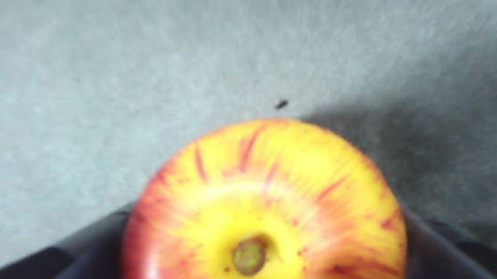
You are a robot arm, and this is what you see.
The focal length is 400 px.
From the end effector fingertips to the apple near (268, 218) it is 51 millimetres.
